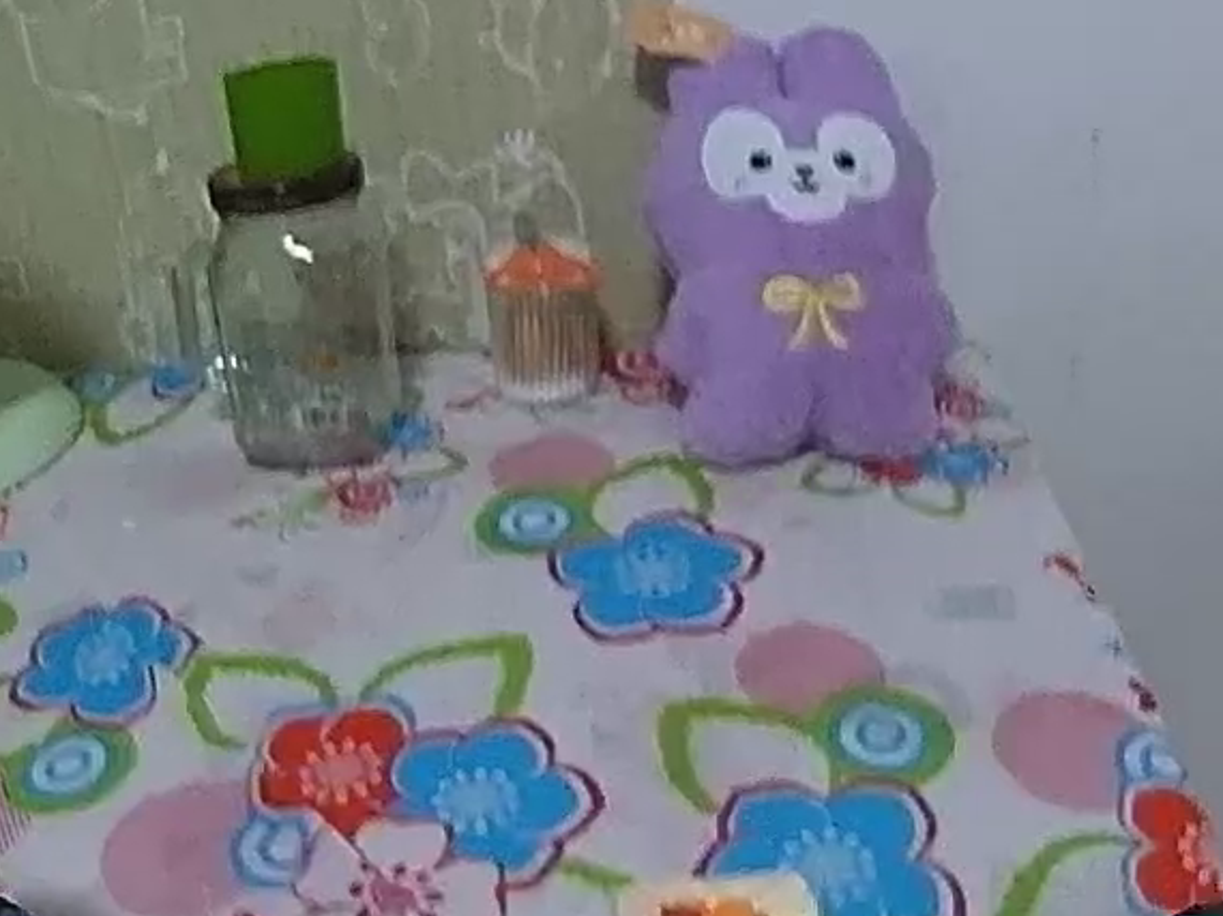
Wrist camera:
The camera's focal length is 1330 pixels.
The width across the purple plush toy near [790, 183] works out to 123 mm.
The distance from the camera to the purple plush toy near [790, 183] is 579 mm.
